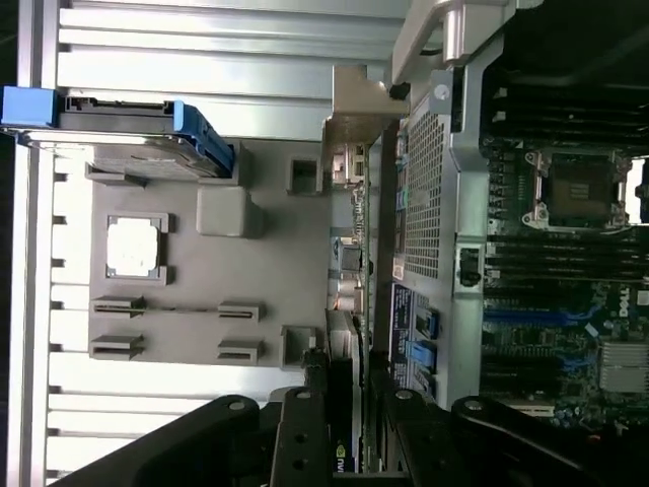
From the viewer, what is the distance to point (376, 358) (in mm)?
148

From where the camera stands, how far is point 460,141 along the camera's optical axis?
22.1 centimetres

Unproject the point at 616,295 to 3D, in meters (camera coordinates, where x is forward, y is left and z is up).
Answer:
(0.361, -0.267, -0.043)

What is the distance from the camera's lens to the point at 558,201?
1.169 ft

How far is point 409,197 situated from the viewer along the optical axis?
31.4 cm

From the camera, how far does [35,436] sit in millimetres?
369

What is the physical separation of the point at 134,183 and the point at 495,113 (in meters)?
0.32

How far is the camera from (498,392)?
0.36m

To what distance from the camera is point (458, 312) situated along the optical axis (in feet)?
0.68

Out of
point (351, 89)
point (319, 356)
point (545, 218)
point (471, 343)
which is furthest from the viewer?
point (545, 218)

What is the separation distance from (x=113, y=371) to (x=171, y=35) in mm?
319

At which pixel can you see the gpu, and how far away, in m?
(350,335), 0.144 m

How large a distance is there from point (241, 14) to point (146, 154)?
0.20m

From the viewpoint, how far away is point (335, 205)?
372 mm

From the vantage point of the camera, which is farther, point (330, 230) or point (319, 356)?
point (330, 230)

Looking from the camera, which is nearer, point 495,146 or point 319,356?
point 319,356

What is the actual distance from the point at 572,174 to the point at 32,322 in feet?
1.69

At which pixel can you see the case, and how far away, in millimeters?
[427,183], 262 millimeters

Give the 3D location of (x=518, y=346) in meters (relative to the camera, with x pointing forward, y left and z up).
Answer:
(0.360, -0.177, -0.089)
